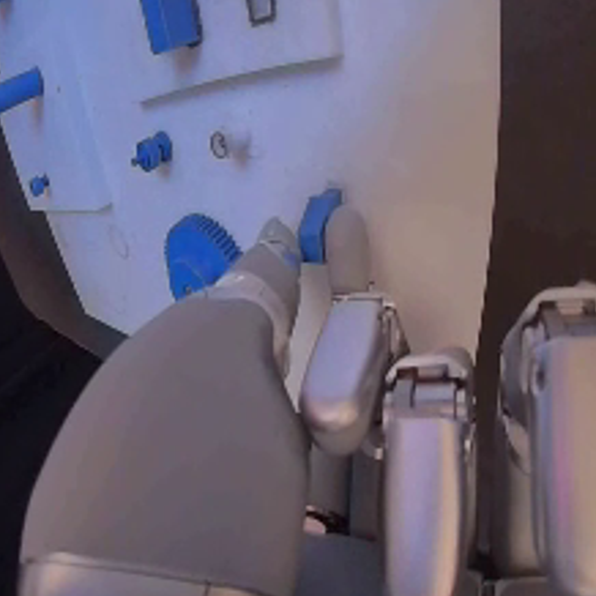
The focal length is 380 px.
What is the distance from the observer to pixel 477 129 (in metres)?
0.111

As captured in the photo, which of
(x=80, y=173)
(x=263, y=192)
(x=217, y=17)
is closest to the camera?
(x=217, y=17)

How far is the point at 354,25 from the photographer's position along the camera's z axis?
0.376 ft

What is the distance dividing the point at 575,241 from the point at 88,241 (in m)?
0.324

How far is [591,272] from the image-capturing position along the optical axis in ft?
0.358

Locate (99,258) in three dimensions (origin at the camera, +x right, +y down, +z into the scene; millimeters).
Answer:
(-166, -28, 284)

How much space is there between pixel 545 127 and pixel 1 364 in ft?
3.960

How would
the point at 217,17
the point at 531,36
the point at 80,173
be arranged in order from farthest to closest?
the point at 80,173 > the point at 217,17 > the point at 531,36

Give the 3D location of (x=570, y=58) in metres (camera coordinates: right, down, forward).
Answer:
(0.083, -0.059, 0.087)

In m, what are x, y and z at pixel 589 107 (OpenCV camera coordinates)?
(0.091, -0.048, 0.090)

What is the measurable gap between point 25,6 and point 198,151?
0.181m

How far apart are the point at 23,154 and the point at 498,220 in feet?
1.151

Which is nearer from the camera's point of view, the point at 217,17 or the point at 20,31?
the point at 217,17

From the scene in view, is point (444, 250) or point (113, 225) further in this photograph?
point (113, 225)

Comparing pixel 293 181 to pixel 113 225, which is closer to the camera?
pixel 293 181

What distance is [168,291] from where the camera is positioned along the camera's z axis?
0.248 metres

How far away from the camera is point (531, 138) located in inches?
4.07

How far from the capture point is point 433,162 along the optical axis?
0.124 metres

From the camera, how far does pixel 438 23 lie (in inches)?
4.01

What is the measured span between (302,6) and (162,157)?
105 mm

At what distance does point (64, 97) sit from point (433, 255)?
0.230 metres

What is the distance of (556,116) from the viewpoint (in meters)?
0.096

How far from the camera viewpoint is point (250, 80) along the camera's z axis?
0.474 ft
